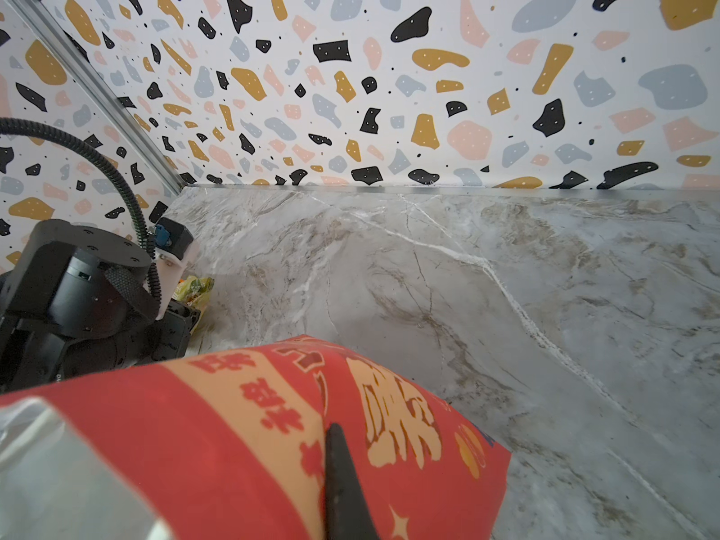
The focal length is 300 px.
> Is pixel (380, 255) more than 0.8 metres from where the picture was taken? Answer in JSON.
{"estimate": false}
